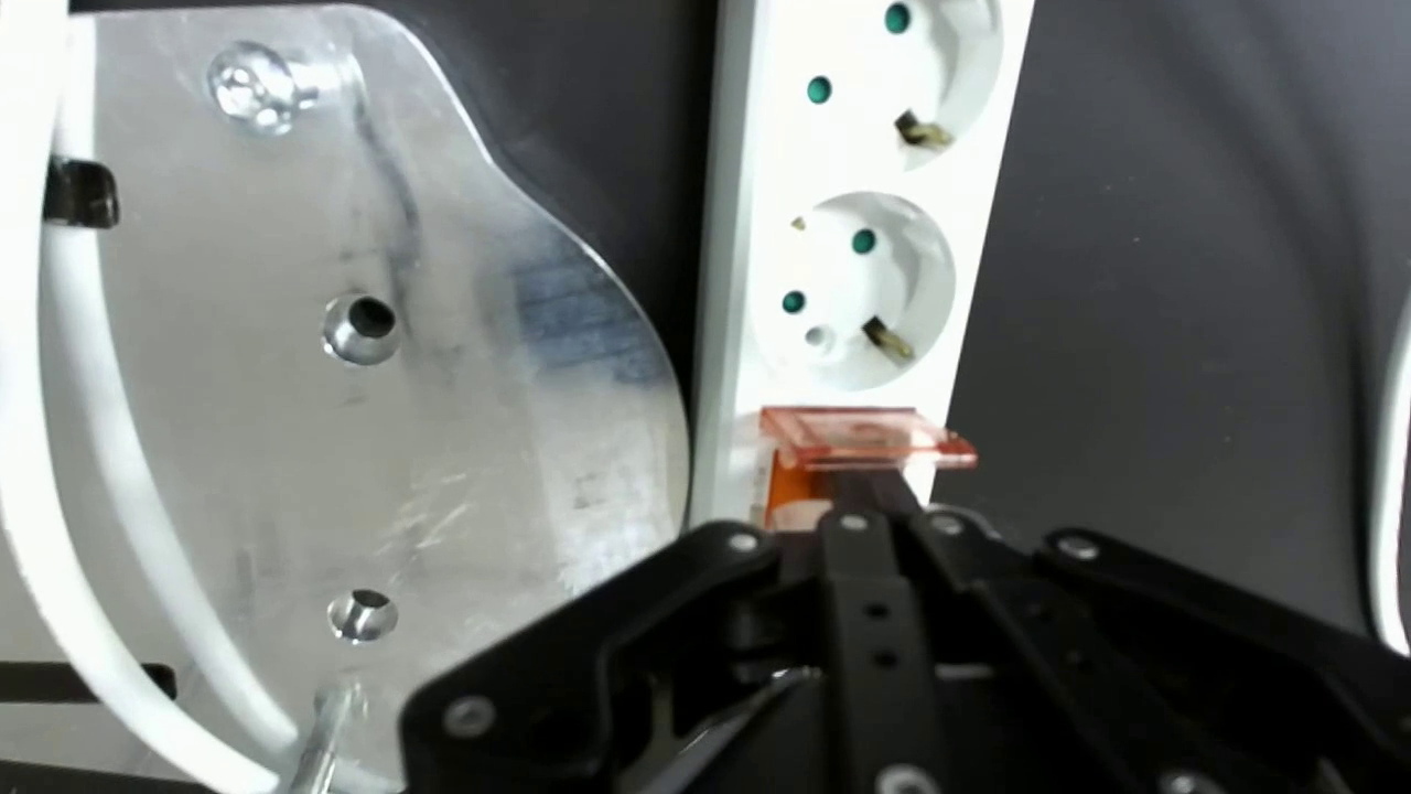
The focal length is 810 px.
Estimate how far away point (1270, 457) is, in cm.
23.5
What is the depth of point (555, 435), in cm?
18.2
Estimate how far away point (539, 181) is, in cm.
17.5
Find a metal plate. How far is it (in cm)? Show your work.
Location: (453, 478)
Edge pixels: (153, 473), (507, 180)
Size in pixels = √((507 - 153)² + (473 - 180)²) = 460 px
True size ≈ 10.0 cm
Depth = focal length · true size / size in pixels = 810 · 10.0 / 460 = 17.6 cm
